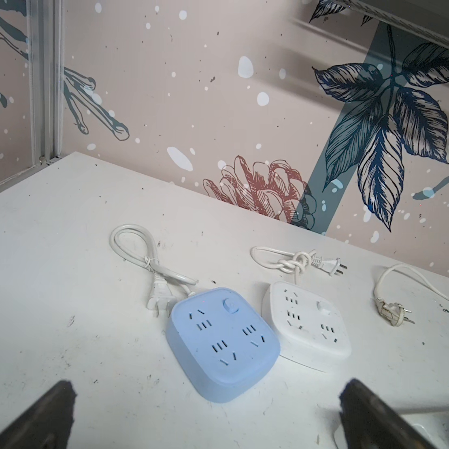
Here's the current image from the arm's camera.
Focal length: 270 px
To keep the white power strip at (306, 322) in view, which half of the photo should you cover, the left or right?
Answer: Left.
If the image were flipped top to bottom before planning, on which side, right or left, would the white power strip appear?
Answer: Right.
